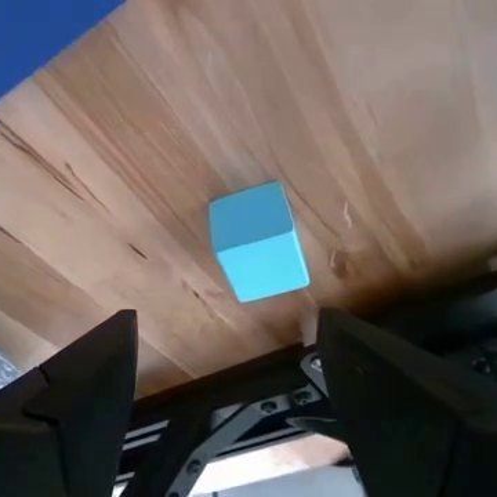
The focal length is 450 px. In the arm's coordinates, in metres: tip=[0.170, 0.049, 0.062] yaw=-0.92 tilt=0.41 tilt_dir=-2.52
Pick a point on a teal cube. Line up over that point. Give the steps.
Teal cube: pixel (254, 236)
Going straight down, the gripper lands at: (223, 150)
Error right in the image ≈ 0.010 m
Error up in the image ≈ -0.015 m
Image right, in the arm's axes = (cos(yaw), sin(yaw)) = (cos(-0.92), sin(-0.92)) = (0.606, -0.796)
Image up, in the arm's axes = (-sin(yaw), cos(yaw)) = (0.796, 0.606)
Move = error right × image right + error up × image up = 0.010 × (0.606, -0.796) + (-0.015) × (0.796, 0.606) = (-0.006, -0.017) m
Goal = tip + move = (0.170, 0.049) + (-0.006, -0.017) = (0.164, 0.032) m
Length of the move = √((-0.006)² + (-0.017)²) = 0.018 m
Lined up to begin with (within 0.02 m)? 0.018 < 0.02, so yes
